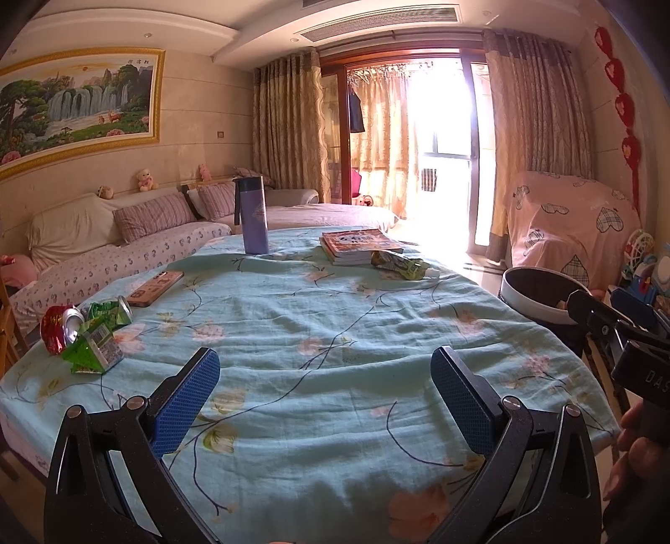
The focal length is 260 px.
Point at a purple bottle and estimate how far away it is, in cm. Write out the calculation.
Position in the image: (250, 195)
Edge pixels: (234, 217), (266, 214)
Span in pixels = √((266 - 234)² + (217 - 214)²) = 32 px
Physical span ≈ 7.5 cm
Depth = focal length · physical span / span in pixels = 260 · 7.5 / 32 = 60.9 cm
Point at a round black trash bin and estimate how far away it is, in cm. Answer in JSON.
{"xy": [534, 291], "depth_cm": 41.9}
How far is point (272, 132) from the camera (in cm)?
265.5
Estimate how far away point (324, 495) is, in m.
0.128
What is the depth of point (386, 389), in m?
0.223
